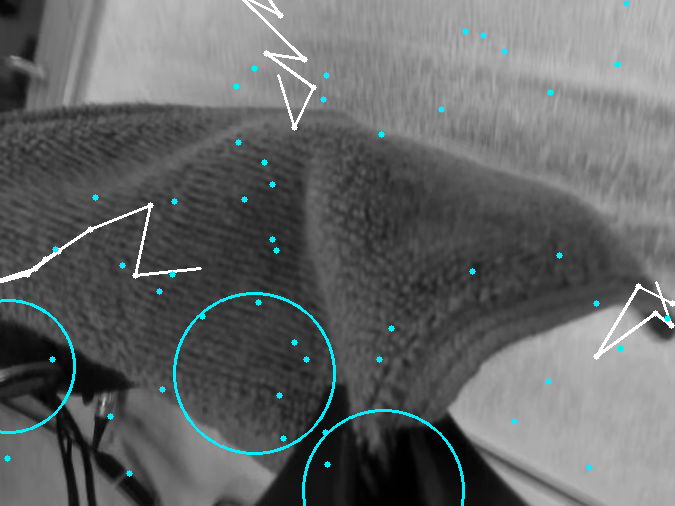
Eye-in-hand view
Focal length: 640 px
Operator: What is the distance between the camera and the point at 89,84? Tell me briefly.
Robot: About 0.624 metres from the camera.
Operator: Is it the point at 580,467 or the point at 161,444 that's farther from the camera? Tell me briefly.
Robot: Looks like the point at 161,444.
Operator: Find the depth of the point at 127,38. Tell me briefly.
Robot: 0.587 metres or so.
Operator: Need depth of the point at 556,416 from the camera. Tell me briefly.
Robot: About 0.363 metres from the camera.
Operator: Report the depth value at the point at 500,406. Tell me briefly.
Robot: About 0.383 metres.
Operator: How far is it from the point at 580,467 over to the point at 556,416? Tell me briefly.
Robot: Best guess: 0.029 metres.
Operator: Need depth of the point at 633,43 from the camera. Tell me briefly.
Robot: 0.335 metres.
